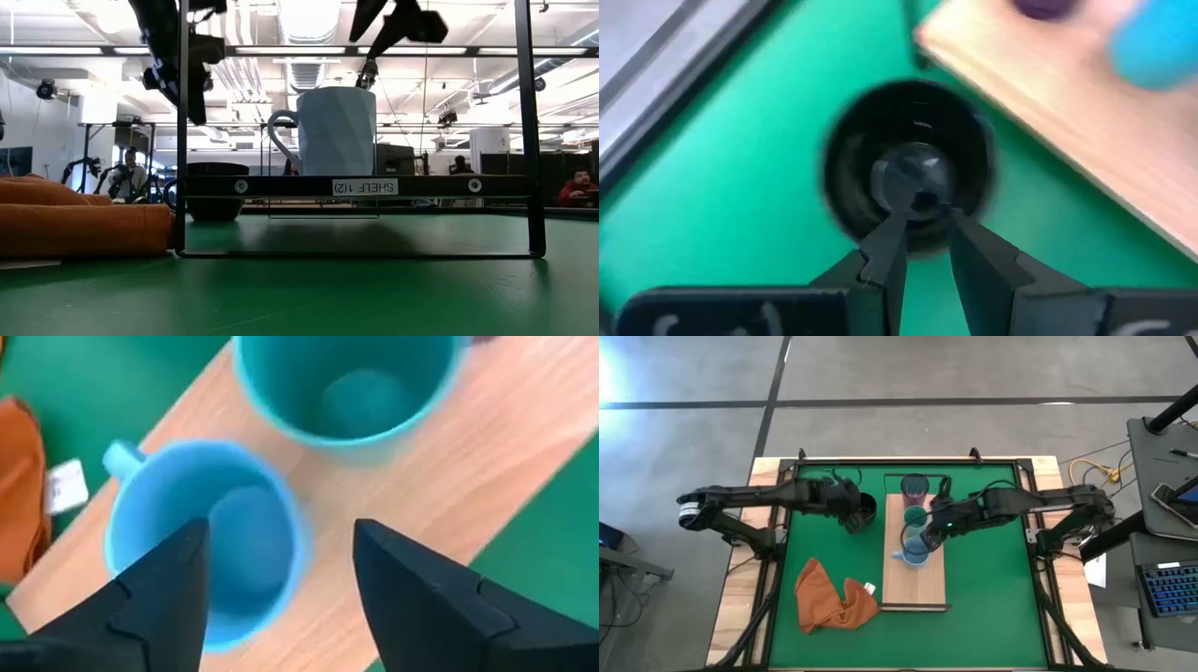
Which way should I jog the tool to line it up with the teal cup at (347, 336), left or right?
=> Right.
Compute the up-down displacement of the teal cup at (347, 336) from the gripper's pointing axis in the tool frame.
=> 1.2 inches up.
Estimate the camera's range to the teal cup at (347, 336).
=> 9.2 inches.
